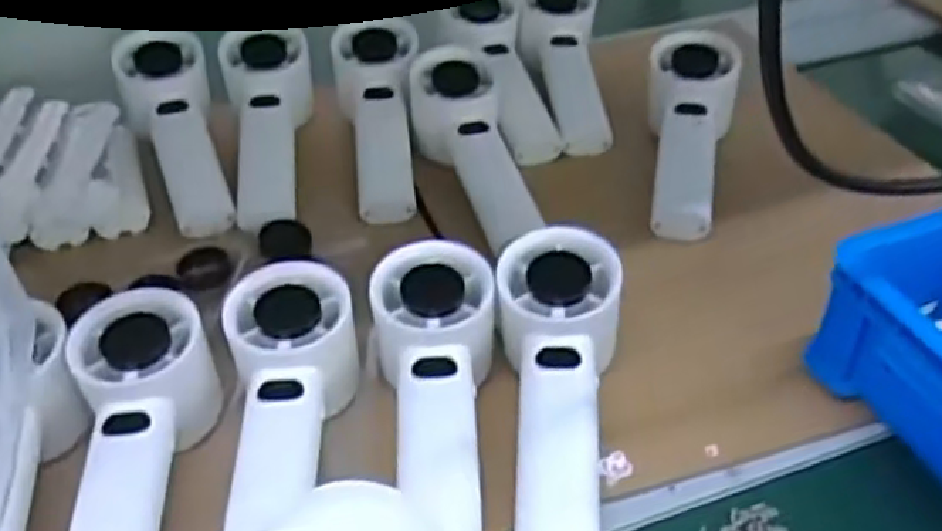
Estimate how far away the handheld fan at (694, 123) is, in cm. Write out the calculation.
Endpoints: (694, 29), (694, 241)
Actual size ≈ 13.1 cm
Size in the image = 241 - 29 = 212 px
Focal length ≈ 950 px
Distance from the camera = focal length · actual size / size in the image = 950 · 13.1 / 212 = 58.7 cm
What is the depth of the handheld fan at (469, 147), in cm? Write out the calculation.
Endpoints: (426, 50), (498, 254)
Actual size ≈ 13.4 cm
Size in the image = √((498 - 426)² + (254 - 50)²) = 216 px
Distance from the camera = focal length · actual size / size in the image = 950 · 13.4 / 216 = 58.9 cm
